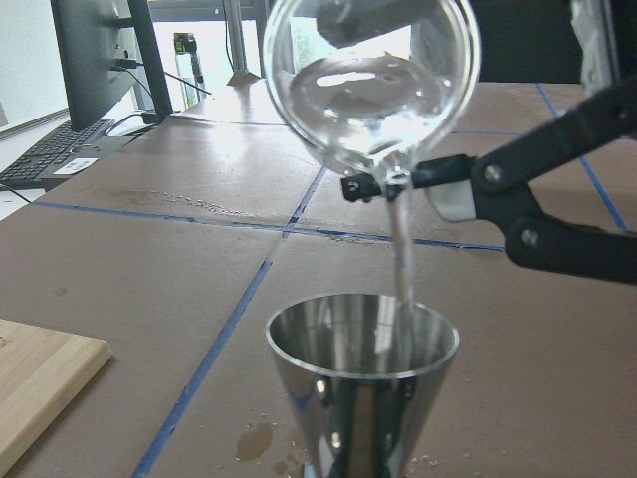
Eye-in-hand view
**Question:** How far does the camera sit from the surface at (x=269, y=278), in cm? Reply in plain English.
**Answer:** Looking through the camera, the surface at (x=269, y=278) is about 49.8 cm away.

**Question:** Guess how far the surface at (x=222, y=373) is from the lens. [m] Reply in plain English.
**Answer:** The distance between the lens and the surface at (x=222, y=373) is 0.387 m.

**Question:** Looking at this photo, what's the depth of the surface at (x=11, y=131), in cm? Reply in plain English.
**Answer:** The surface at (x=11, y=131) lies at roughly 129.2 cm from the camera.

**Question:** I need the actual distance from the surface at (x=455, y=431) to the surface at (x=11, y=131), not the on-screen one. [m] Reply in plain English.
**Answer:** Between the surface at (x=455, y=431) and the surface at (x=11, y=131), the distance is 1.430 m.

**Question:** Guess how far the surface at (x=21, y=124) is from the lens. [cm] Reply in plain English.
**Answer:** The surface at (x=21, y=124) sits 132.7 cm from the camera.

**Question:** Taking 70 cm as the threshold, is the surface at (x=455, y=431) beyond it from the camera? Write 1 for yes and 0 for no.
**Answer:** 0

